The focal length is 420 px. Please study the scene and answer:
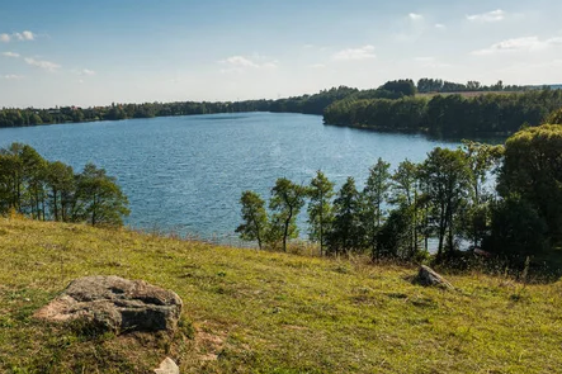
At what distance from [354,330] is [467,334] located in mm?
2980

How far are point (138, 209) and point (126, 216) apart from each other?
9.86 ft

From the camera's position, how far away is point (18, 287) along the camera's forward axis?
9.39 meters

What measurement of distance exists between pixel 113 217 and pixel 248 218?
16752 mm

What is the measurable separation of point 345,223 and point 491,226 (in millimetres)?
12485

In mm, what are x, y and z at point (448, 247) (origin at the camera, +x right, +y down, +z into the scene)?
(16604, 6132, 43807)

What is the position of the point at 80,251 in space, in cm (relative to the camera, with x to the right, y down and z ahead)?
(-715, 231, 1431)

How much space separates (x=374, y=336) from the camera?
1006 centimetres

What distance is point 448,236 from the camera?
1738 inches

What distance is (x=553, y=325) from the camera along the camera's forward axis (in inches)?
493

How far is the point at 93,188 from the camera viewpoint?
4847cm

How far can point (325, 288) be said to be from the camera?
1371 centimetres

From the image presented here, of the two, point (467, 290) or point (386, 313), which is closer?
point (386, 313)

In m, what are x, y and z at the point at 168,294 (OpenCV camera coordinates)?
(-2.37, 2.26, 8.57)

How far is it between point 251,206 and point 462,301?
2945 centimetres

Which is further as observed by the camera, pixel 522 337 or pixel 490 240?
pixel 490 240

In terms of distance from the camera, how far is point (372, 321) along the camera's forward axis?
1100 cm

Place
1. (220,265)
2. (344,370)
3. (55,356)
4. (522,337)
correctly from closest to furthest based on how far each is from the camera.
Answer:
(55,356)
(344,370)
(522,337)
(220,265)

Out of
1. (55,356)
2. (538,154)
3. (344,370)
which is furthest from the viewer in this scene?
(538,154)

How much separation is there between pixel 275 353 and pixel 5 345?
195 inches

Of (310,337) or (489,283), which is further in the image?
(489,283)

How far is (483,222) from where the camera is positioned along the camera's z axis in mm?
40430

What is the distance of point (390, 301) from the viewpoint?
12782 millimetres
